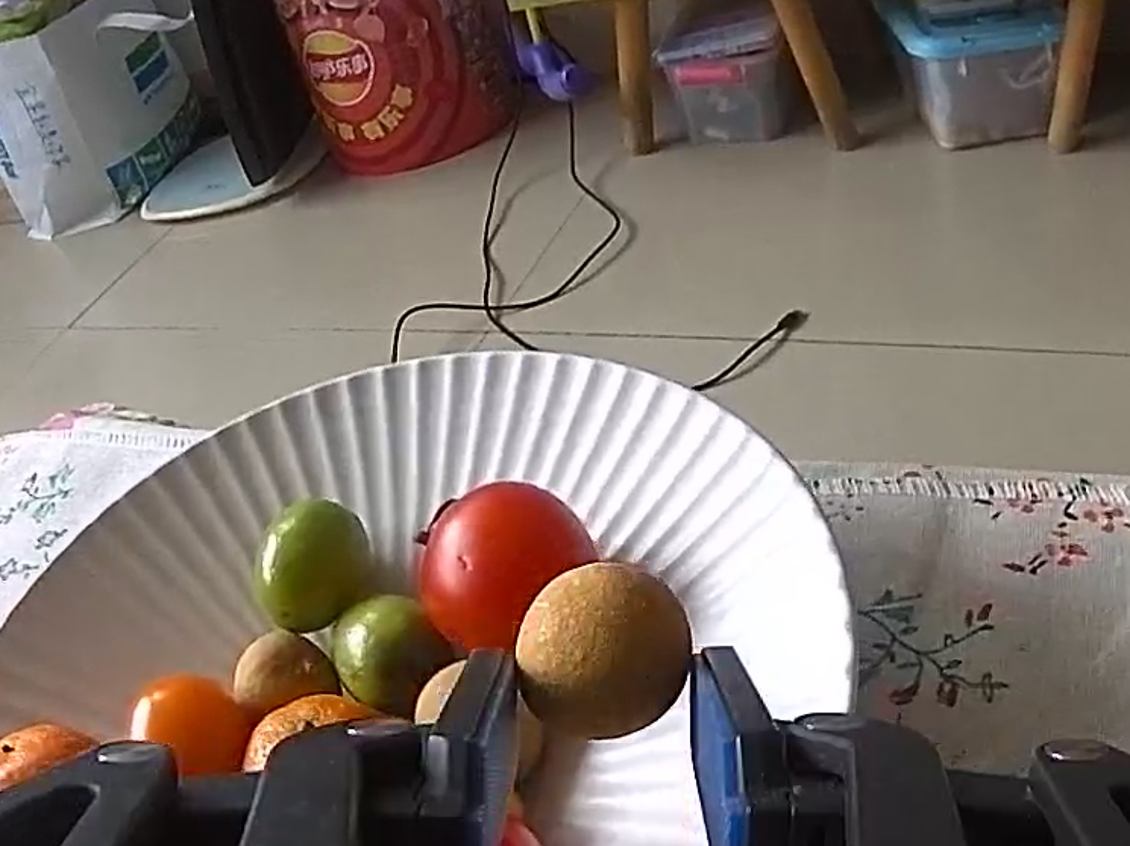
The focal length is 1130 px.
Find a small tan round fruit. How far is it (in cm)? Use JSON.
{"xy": [605, 646], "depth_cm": 13.6}
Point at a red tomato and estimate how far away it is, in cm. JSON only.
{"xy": [504, 537], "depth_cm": 22.8}
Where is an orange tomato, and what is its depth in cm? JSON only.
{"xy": [193, 714], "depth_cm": 22.3}
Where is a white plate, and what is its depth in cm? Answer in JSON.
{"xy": [672, 482], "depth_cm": 24.8}
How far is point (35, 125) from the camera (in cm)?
133.8
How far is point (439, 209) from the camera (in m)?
1.196
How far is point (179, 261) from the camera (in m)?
1.278
